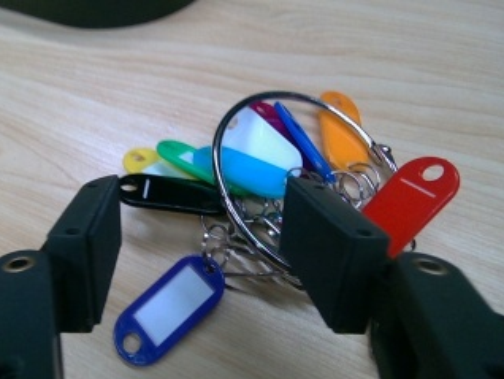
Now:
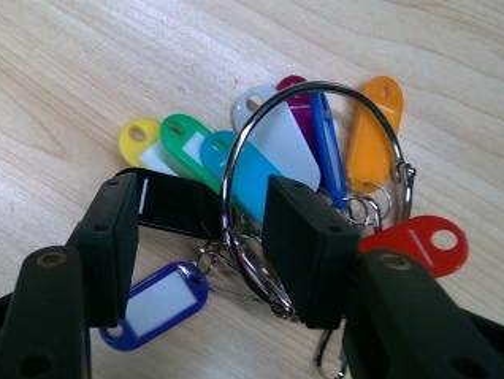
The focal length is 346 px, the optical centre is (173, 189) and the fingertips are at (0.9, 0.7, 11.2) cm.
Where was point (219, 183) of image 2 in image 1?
[213, 174]
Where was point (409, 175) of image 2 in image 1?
[385, 152]
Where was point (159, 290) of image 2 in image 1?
[174, 290]
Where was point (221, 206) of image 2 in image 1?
[219, 194]
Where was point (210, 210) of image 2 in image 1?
[209, 195]
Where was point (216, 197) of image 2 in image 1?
[214, 188]
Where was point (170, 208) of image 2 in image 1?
[172, 194]
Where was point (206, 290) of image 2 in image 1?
[222, 283]
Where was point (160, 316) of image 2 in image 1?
[177, 320]
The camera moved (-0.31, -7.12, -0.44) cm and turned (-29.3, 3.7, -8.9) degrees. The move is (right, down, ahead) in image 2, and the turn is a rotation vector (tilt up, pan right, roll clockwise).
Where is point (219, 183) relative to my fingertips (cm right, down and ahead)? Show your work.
In image 1: (213, 174)
Lens distortion: small
Without the rotation = (213, 174) rotated by (29.3, -3.7, 8.9) degrees = (213, -18)
Shift in y = -18 − 183 = -201 px
Pixels from centre = -18 − 189 = -207 px
Depth = (focal length × move down − pixels from centre × move ahead) / shift = (346 × (-7.12) − (-207) × (-0.44)) / (-201) = (-2463.52 − 91.08) / (-201) = -2554.6 / (-201) = 12.7 cm
Right of the camera = (x − centre x) × depth / focal length = (219 − 173) × 12.7 / 346 = 1.7 cm
Down from the camera = (y − centre y) × depth / focal length = (183 − 189) × 12.7 / 346 = -0.2 cm
From the fingertips = (right, down, depth) − fingertips = (1.7, -0.2, 12.7) − (0.9, 0.7, 11.2) = (0.8, -0.9, 1.5) cm
Between the fingers? no
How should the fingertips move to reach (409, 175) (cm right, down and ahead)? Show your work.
In image 1: (385, 152)
Lens distortion: small
Without the rotation = (385, 152) rotated by (29.3, -3.7, 8.9) degrees = (408, -9)
Shift in y = -9 − 175 = -184 px
Pixels from centre = -9 − 189 = -198 px
Depth = (focal length × move down − pixels from centre × move ahead) / shift = (346 × (-7.12) − (-198) × (-0.44)) / (-184) = (-2463.52 − 87.12) / (-184) = -2550.64 / (-184) = 13.9 cm
Right of the camera = (x − centre x) × depth / focal length = (409 − 173) × 13.9 / 346 = 9.5 cm
Down from the camera = (y − centre y) × depth / focal length = (175 − 189) × 13.9 / 346 = -0.6 cm
From the fingertips = (right, down, depth) − fingertips = (9.5, -0.6, 13.9) − (0.9, 0.7, 11.2) = (8.6, -1.3, 2.7) cm
Between the fingers? no
